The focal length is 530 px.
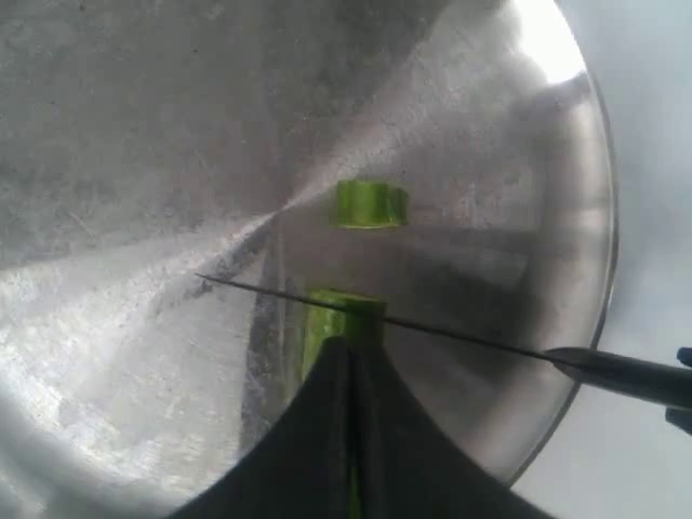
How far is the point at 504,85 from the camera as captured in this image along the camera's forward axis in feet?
0.690

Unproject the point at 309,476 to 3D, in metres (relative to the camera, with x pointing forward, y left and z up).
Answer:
(0.068, 0.004, -0.030)

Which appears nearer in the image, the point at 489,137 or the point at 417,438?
the point at 417,438

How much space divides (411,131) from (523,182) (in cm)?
4.9

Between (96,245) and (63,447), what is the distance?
0.216 feet

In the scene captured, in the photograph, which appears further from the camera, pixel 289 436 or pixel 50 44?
pixel 50 44

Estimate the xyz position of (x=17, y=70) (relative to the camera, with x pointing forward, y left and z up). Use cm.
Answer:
(17.3, 10.5, 5.3)

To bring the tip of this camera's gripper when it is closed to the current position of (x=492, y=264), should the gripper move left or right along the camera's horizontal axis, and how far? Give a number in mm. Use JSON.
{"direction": "right", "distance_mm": 55}

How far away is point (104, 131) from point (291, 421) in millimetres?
138

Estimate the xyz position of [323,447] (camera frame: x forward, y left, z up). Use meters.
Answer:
(0.075, 0.003, -0.030)

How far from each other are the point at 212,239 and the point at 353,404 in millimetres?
109

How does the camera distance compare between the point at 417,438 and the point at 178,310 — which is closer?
the point at 417,438

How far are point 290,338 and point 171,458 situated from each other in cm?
5.6

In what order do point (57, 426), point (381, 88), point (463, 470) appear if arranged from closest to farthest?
point (463, 470) → point (57, 426) → point (381, 88)

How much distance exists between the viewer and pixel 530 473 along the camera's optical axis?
0.210 metres

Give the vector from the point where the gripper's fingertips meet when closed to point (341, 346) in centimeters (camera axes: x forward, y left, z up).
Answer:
(-1.0, 0.2, 0.9)

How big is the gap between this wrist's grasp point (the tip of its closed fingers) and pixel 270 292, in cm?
7.5

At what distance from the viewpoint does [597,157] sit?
21.6 centimetres

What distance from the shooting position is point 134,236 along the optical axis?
181mm

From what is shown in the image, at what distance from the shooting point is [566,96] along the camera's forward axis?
0.704 ft

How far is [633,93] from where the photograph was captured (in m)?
0.220

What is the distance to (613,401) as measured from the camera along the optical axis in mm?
218

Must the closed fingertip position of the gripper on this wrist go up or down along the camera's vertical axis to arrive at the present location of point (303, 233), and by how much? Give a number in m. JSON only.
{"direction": "up", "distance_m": 0.033}

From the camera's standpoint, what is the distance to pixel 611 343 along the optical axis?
219mm

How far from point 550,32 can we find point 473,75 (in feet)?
0.119

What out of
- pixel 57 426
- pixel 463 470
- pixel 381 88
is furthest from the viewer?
pixel 381 88

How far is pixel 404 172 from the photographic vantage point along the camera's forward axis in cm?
20.1
